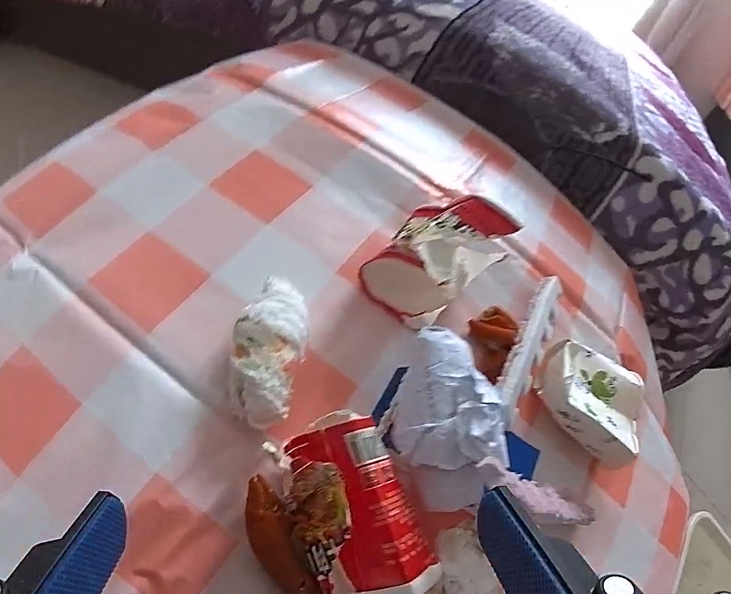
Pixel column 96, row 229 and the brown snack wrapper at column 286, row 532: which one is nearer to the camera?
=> The brown snack wrapper at column 286, row 532
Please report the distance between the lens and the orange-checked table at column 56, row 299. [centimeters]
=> 22.4 centimeters
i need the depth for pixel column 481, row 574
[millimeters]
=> 188 millimeters
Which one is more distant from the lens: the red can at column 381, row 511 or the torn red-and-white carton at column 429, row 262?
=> The torn red-and-white carton
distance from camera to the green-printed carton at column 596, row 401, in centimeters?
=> 28.2 centimeters
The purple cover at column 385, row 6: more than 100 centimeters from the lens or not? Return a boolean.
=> False
